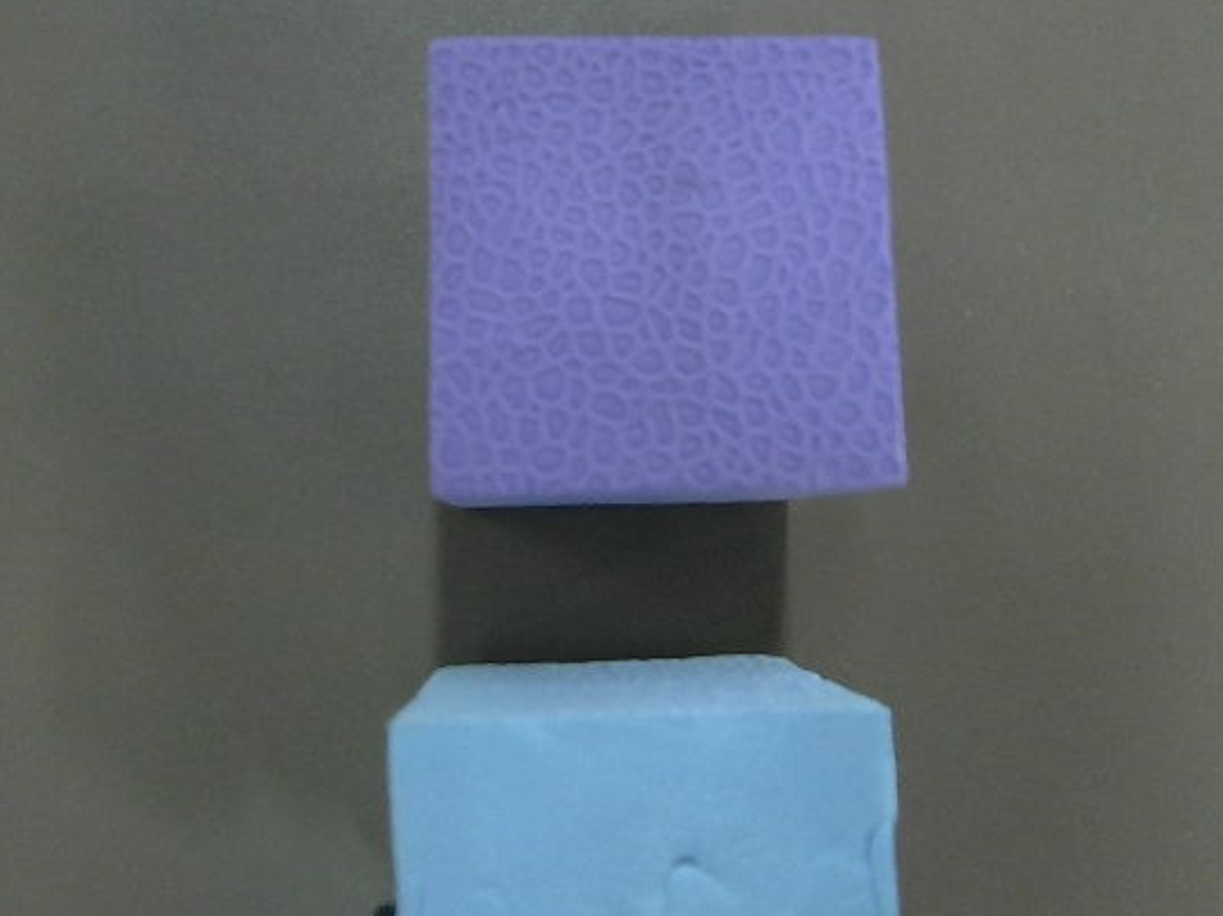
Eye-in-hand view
Please report the distance between the lens and the purple block.
(A) 25cm
(B) 8cm
(C) 14cm
(D) 46cm
Answer:
C
How wide must the gripper open to fit around the purple block? Round it.
Answer:
6cm
